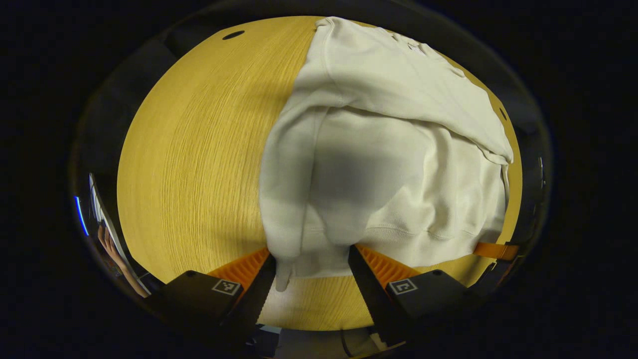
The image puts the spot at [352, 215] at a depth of 13.9 cm.
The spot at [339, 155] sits 14.3 cm from the camera.
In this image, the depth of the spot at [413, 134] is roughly 13.7 cm.
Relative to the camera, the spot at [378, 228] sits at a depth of 14.3 cm.
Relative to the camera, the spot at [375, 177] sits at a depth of 13.8 cm.
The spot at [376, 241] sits 14.4 cm from the camera.
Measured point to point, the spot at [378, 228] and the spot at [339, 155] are 8.9 cm apart.
